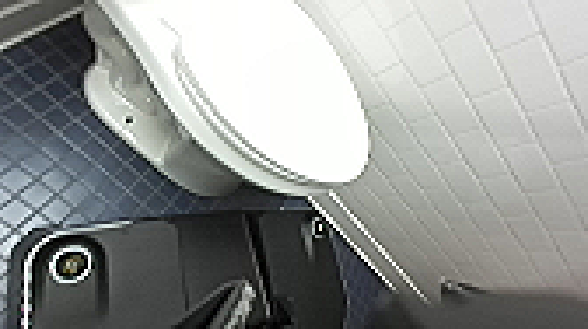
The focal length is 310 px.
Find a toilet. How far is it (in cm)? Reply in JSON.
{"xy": [218, 85], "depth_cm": 49.0}
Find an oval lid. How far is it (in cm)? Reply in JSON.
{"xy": [260, 64], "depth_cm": 55.9}
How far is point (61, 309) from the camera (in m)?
0.451
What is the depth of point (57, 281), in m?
0.458
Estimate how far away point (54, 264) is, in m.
0.462
